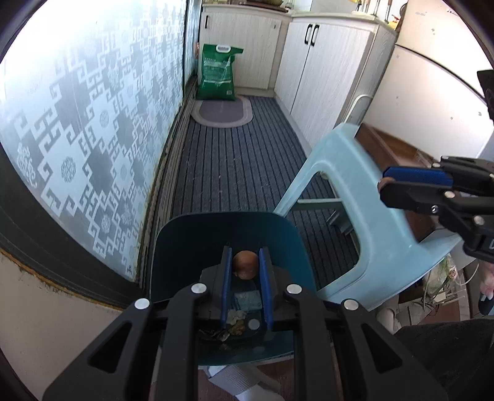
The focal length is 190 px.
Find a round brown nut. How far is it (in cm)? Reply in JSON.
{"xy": [244, 266], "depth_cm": 11.5}
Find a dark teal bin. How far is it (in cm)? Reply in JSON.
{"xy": [201, 241], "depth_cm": 33.6}
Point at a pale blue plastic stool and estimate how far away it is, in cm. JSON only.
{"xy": [349, 185], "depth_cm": 22.4}
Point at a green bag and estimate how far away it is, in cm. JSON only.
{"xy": [218, 74], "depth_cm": 103.7}
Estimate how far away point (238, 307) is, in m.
0.437
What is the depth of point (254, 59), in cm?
105.4
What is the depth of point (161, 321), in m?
0.061
